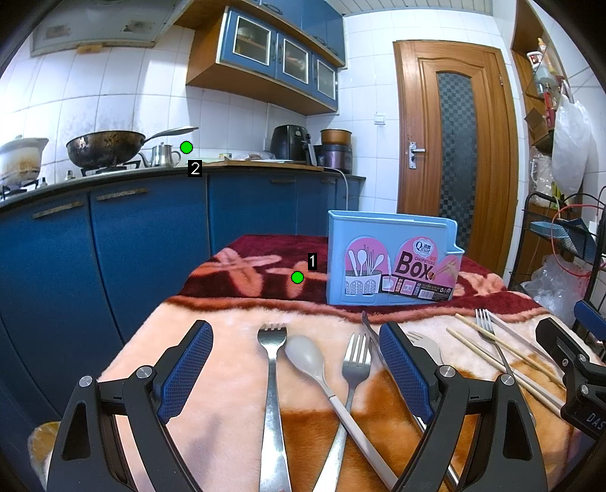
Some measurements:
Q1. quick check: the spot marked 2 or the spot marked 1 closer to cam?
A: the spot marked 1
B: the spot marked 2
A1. A

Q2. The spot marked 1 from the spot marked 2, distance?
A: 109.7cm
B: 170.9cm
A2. A

